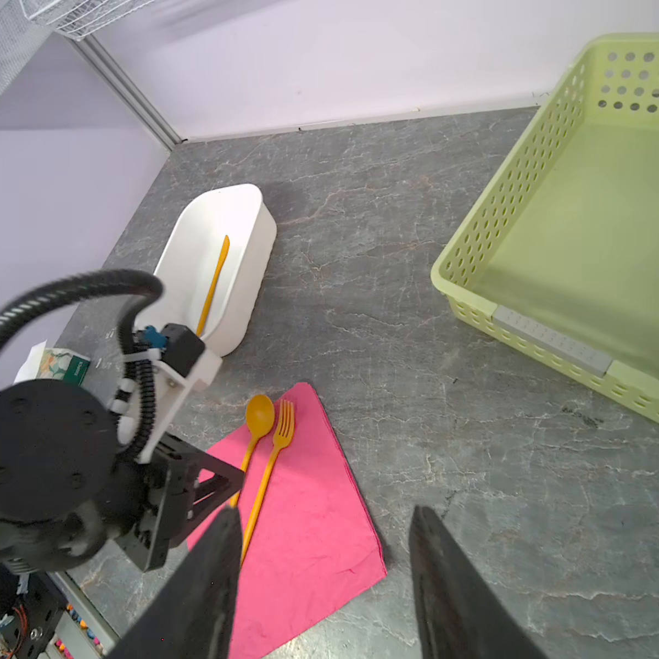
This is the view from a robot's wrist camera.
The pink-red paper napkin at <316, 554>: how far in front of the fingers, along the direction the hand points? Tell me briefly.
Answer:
About 15.4 cm, forward only.
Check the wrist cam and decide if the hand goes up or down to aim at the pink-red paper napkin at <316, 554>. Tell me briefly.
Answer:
Needs to go down.
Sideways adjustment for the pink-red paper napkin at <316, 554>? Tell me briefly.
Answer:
Roughly 0.5 cm to the left.
